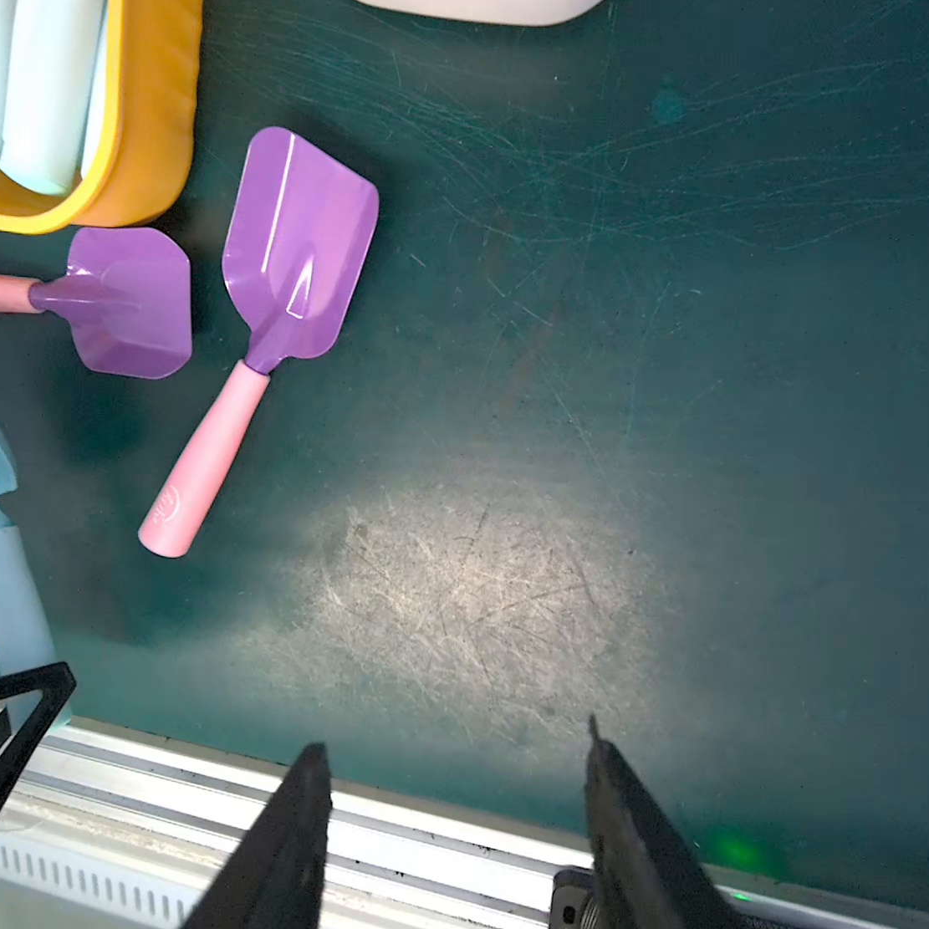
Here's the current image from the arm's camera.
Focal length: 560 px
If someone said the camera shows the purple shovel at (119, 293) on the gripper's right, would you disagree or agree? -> disagree
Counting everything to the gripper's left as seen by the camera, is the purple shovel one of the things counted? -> yes
